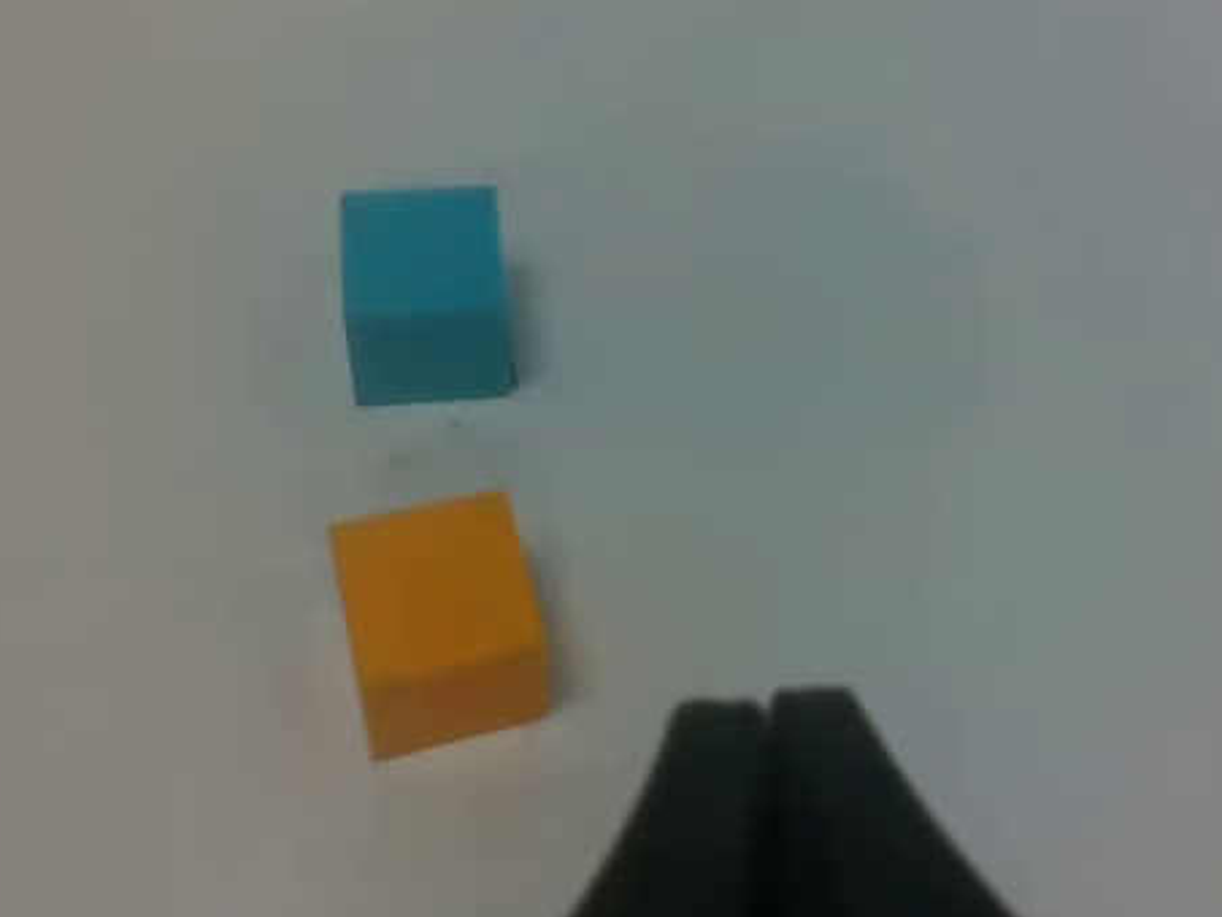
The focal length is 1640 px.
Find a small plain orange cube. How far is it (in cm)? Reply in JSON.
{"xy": [450, 645], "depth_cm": 35.1}
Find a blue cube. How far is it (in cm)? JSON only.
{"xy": [425, 274], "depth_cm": 41.6}
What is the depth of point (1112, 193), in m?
0.51
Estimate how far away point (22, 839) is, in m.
0.36
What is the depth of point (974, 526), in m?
0.43
